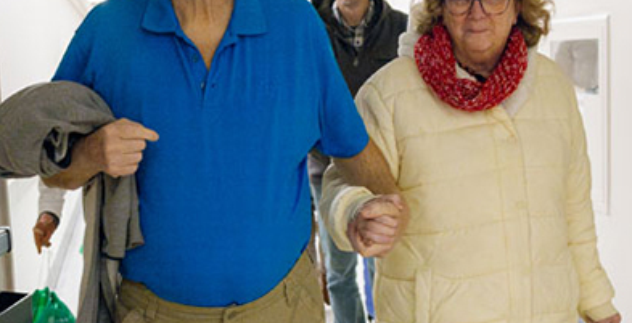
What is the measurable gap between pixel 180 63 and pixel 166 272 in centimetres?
37

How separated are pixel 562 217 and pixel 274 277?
650mm

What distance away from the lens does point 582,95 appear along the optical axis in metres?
4.32

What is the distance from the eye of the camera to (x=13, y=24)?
5.03 meters

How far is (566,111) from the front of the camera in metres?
2.05

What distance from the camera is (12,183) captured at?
439 centimetres

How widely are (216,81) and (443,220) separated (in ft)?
1.82

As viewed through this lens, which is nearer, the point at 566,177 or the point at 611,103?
the point at 566,177

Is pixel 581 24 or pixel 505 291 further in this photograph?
pixel 581 24

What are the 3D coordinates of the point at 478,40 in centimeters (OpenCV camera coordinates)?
(33, -25, 196)

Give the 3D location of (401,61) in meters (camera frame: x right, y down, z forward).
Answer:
(0.18, -0.21, 2.05)

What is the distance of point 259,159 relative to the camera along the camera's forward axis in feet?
5.62

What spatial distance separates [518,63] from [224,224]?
70 centimetres

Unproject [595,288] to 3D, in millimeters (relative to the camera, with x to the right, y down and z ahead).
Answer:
(615, 280, 2101)

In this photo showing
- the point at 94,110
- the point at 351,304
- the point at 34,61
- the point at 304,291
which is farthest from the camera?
the point at 34,61

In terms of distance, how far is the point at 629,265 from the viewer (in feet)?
13.2

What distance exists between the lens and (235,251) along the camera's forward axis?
172 cm

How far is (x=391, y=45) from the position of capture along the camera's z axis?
3599 millimetres

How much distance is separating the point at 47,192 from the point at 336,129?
4.00 feet

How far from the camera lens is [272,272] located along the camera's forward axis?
1.77 m

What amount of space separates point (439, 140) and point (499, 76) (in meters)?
0.18

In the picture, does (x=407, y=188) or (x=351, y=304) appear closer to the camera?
(x=407, y=188)

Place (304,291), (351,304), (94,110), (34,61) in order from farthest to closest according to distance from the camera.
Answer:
(34,61) > (351,304) > (304,291) > (94,110)
